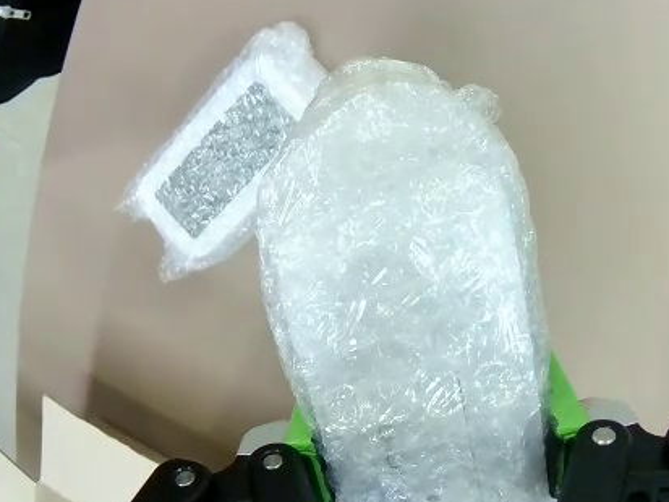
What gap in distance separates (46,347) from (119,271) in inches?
5.61

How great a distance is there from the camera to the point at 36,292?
0.507 metres

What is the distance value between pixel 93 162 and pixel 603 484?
443 mm

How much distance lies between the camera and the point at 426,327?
0.105m

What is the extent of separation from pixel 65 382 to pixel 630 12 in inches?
23.11

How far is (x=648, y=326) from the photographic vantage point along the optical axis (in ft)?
1.293

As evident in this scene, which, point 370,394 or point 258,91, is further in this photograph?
point 258,91

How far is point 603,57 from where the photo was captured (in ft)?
1.098

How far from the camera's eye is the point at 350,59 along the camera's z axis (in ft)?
1.218

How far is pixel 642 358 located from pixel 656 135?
0.573 ft

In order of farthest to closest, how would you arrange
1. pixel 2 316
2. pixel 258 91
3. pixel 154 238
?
1. pixel 2 316
2. pixel 154 238
3. pixel 258 91

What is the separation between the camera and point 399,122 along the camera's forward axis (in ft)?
0.330

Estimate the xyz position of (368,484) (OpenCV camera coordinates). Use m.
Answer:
(0.006, 0.049, 0.117)

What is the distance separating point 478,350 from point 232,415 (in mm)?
435

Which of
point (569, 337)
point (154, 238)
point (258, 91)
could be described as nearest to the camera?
point (258, 91)

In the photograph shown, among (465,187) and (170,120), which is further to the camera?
(170,120)

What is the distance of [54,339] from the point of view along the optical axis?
1.714ft

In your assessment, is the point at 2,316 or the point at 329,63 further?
the point at 2,316

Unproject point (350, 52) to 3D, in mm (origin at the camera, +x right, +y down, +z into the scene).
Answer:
(9, -130, 370)

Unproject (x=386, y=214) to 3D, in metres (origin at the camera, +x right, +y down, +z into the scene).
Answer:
(0.009, -0.006, 0.101)

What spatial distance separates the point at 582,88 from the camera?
1.132 ft

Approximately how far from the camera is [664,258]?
0.373 m

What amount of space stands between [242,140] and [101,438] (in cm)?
23.9
